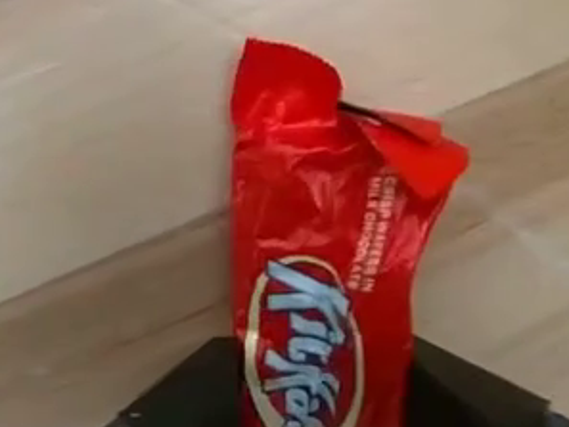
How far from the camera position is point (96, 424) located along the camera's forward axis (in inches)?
4.03

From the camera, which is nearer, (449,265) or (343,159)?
(343,159)

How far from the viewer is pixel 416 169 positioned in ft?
0.28

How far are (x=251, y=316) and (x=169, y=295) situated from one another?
0.02 metres

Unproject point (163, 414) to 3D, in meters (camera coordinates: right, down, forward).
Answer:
(-0.014, 0.024, 0.071)

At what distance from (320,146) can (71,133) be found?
0.118 feet

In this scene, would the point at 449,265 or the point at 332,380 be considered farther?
the point at 449,265

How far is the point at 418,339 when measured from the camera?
0.10 m

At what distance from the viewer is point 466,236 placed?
109 mm

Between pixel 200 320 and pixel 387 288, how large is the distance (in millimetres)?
32

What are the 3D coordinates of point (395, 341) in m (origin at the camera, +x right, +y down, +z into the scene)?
(0.016, 0.019, 0.090)

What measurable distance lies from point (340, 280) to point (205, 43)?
0.04m

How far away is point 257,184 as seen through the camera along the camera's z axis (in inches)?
3.51

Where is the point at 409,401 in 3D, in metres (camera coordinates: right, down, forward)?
(0.018, 0.028, 0.091)

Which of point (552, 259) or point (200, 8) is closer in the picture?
point (200, 8)

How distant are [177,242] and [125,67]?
0.089ft

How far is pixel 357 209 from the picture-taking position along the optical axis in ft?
0.29

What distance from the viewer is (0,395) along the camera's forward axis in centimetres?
9.7

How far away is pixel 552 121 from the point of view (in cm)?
10.7

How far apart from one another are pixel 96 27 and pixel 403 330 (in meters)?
0.06

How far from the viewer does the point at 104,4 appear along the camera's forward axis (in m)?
0.09
